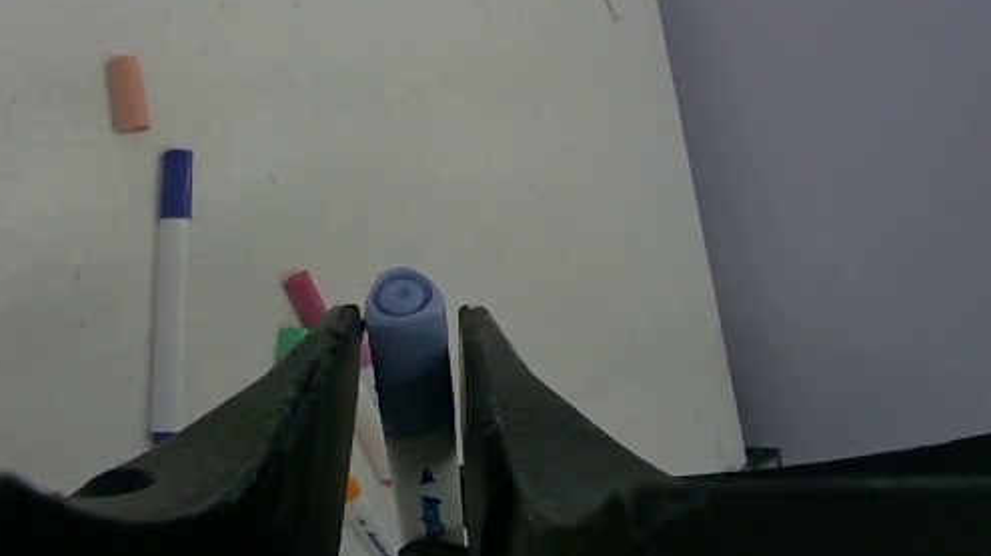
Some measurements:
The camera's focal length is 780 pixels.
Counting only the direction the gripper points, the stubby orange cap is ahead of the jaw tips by 6.3 inches.
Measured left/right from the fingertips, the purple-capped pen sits 4.4 inches to the left.
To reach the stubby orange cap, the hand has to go left.
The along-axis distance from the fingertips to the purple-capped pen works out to 4.2 inches.
